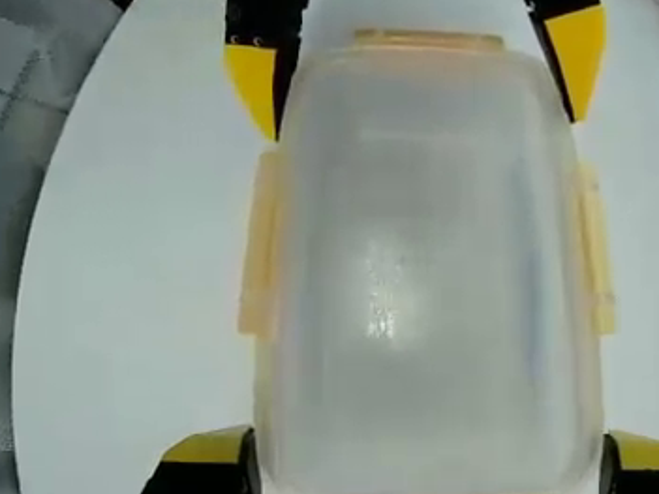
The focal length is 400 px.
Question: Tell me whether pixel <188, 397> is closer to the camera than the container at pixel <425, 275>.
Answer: No

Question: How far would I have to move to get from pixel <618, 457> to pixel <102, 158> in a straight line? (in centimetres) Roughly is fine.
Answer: 31cm

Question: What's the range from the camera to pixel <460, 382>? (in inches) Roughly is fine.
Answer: 5in

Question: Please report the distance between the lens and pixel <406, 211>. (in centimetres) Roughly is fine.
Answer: 16cm

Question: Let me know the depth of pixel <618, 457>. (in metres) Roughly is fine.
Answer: 0.07m

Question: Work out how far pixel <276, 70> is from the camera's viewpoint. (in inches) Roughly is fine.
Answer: 5in

